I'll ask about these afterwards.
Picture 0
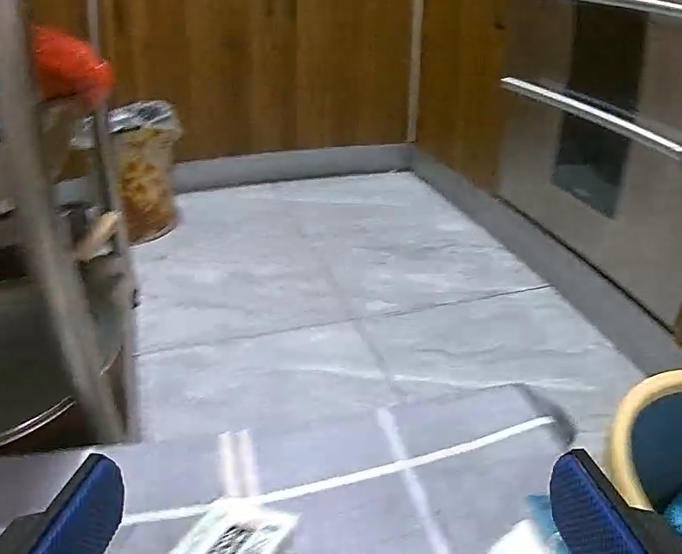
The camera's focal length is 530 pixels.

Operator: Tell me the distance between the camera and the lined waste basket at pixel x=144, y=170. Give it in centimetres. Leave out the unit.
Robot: 116.4
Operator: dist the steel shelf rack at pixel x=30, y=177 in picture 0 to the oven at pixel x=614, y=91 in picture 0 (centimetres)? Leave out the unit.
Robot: 88.4
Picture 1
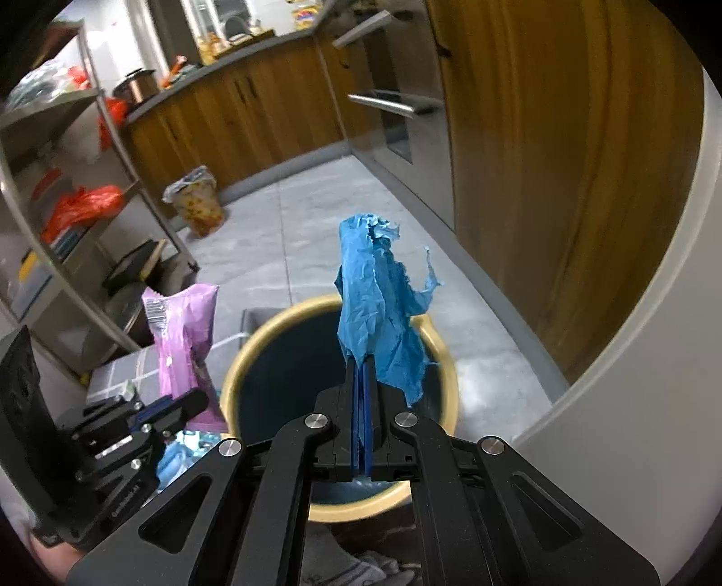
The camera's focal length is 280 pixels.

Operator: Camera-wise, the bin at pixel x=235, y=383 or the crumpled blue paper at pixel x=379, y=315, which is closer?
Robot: crumpled blue paper
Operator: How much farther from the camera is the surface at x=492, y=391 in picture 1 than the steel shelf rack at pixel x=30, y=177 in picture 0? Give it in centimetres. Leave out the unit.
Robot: 14.1
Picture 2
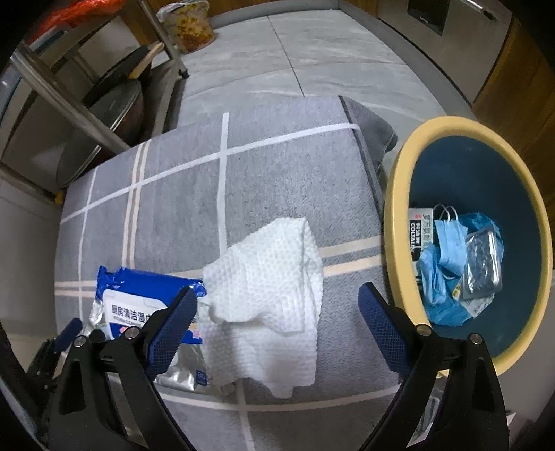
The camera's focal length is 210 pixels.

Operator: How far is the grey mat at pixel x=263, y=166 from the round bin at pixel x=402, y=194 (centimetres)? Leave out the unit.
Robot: 12.4
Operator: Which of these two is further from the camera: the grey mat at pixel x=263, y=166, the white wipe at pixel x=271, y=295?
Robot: grey mat
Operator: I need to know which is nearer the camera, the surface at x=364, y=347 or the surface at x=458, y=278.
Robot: surface at x=364, y=347
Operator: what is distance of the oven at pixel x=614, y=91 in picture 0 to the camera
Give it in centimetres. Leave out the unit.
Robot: 80.6
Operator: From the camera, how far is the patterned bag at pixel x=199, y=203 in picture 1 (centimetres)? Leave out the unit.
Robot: 109.0
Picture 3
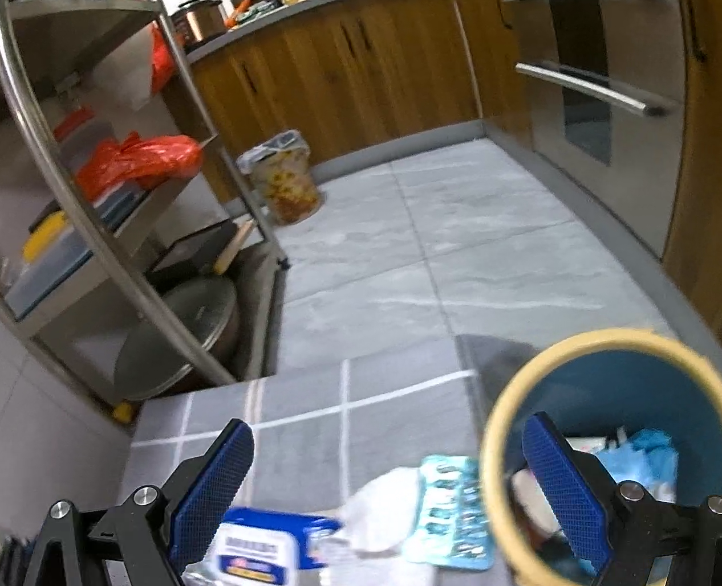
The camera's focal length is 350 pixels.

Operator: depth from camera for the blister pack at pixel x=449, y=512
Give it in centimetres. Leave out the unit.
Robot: 23.4
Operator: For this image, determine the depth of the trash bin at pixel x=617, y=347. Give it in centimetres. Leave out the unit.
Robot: 27.3
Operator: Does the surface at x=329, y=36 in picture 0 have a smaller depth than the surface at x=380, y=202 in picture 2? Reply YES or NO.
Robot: NO
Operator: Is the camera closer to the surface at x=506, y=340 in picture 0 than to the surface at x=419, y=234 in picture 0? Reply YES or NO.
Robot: YES
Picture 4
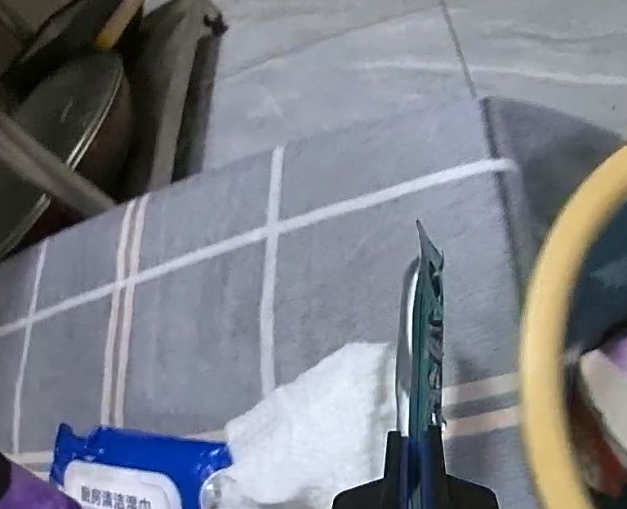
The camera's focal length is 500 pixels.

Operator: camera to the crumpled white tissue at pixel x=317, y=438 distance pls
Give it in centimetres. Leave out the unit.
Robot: 20.5
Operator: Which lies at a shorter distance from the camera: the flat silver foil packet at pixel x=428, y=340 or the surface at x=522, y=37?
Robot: flat silver foil packet at pixel x=428, y=340
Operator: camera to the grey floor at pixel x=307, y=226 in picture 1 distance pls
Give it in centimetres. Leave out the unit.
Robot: 101.0
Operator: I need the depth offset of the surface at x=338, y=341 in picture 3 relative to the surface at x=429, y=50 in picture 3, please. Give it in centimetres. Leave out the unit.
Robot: -35.0
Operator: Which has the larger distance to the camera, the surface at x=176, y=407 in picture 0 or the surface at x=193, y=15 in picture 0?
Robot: surface at x=193, y=15 in picture 0
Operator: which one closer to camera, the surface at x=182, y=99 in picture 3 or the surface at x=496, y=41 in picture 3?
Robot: surface at x=496, y=41 in picture 3
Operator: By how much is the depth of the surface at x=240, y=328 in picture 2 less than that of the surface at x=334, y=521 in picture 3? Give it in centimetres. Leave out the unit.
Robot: 12.1
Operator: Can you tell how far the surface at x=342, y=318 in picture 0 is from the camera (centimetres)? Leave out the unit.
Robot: 97.8
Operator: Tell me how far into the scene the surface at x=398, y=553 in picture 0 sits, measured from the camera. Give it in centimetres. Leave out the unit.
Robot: 32.1
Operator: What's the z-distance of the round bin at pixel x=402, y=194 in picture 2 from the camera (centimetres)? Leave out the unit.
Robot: 13.1
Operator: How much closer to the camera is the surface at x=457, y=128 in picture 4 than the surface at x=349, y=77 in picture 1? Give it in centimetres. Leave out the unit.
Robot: 51.2
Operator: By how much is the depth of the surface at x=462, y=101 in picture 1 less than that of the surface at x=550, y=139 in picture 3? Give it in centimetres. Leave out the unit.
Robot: 46.6
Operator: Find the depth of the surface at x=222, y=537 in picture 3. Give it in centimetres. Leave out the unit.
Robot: 26.1
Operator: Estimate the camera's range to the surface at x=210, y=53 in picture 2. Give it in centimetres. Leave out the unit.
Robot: 69.2
